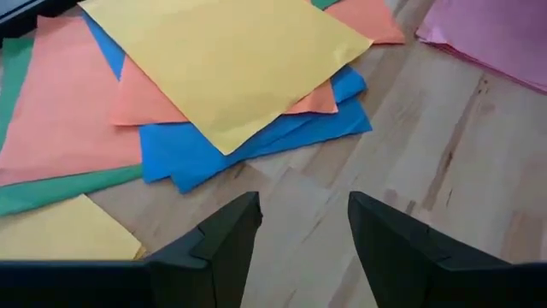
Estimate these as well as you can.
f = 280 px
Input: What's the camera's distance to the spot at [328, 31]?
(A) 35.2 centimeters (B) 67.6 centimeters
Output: (A) 35.2 centimeters
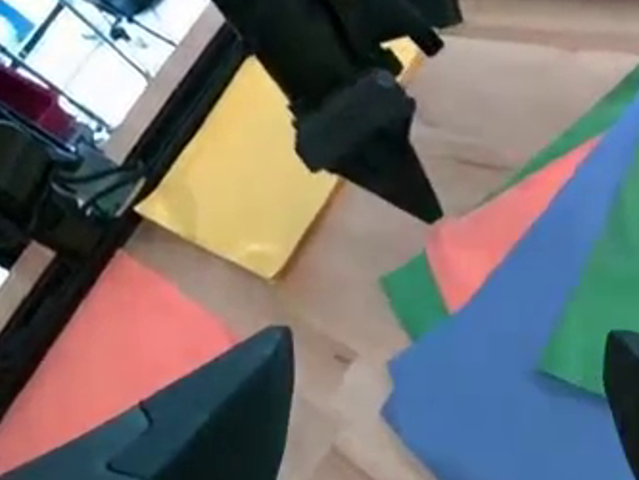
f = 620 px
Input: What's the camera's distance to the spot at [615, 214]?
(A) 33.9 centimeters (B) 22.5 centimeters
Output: (A) 33.9 centimeters
